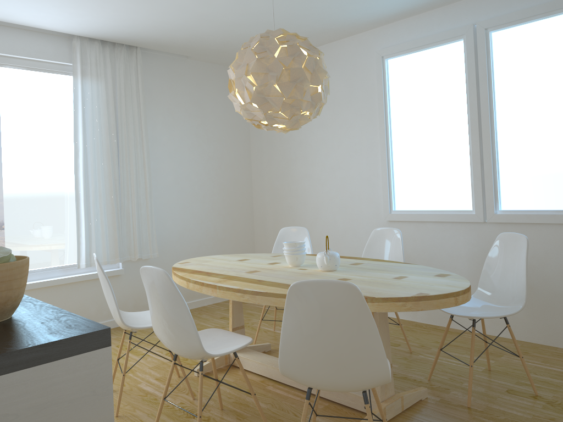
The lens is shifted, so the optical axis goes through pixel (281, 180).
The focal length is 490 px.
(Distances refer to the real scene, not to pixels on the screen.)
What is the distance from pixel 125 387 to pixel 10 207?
76.9 inches

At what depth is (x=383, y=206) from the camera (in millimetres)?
4490

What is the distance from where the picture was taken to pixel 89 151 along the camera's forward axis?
14.6 ft

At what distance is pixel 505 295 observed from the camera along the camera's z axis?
2939mm

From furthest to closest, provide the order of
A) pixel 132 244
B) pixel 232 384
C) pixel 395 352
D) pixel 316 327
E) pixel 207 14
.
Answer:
pixel 132 244 → pixel 207 14 → pixel 395 352 → pixel 232 384 → pixel 316 327

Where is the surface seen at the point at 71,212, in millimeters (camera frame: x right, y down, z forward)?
(-1923, 299, 4461)

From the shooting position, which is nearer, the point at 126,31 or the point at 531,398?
the point at 531,398

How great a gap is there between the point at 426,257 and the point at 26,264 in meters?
3.62

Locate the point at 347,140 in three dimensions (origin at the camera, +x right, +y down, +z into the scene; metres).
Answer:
(0.66, -0.40, 4.83)

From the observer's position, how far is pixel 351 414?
2626 millimetres

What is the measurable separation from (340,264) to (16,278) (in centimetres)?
229

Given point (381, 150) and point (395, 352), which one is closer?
point (395, 352)

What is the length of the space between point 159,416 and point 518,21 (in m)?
3.56

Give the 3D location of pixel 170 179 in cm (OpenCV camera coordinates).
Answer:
(-116, -1, 510)

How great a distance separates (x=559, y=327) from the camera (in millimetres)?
3498

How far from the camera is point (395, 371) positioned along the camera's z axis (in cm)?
320

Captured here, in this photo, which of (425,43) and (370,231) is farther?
(370,231)

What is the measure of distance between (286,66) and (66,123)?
2.65 meters

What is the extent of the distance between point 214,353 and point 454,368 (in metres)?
1.76

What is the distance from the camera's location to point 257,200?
5.82 meters

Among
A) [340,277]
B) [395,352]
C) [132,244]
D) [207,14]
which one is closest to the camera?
[340,277]

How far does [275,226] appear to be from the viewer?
5600 millimetres

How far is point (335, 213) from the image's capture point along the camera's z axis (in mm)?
4962
